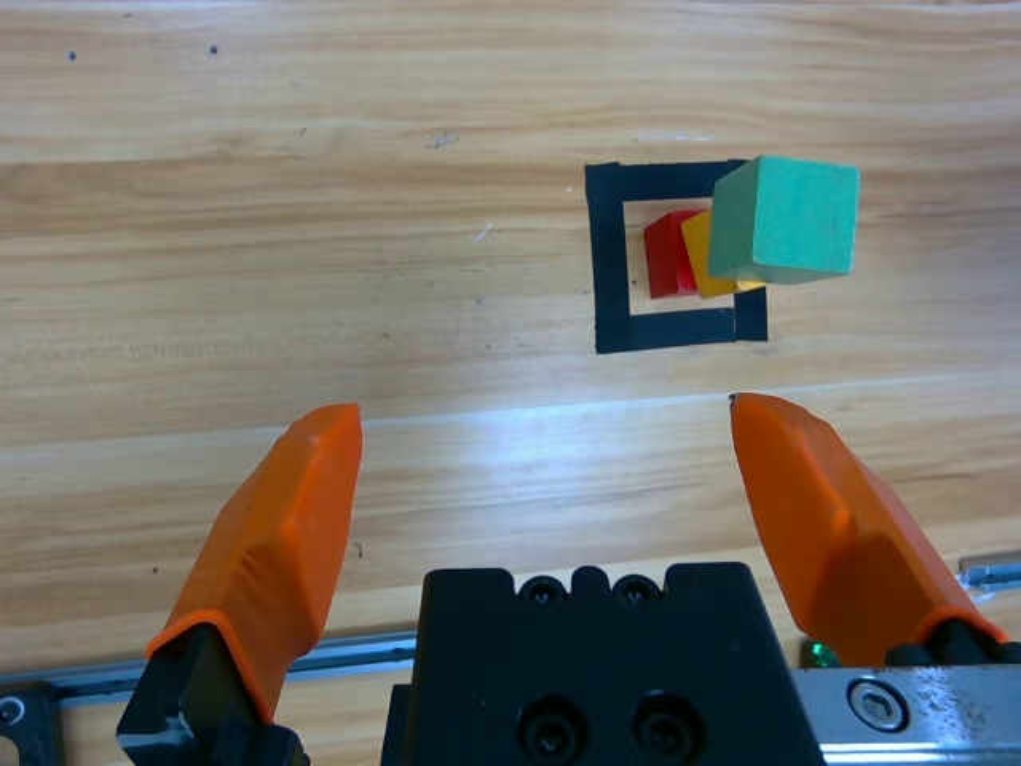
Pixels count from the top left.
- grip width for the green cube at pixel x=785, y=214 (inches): 2.1
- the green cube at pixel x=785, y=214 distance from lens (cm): 23.0
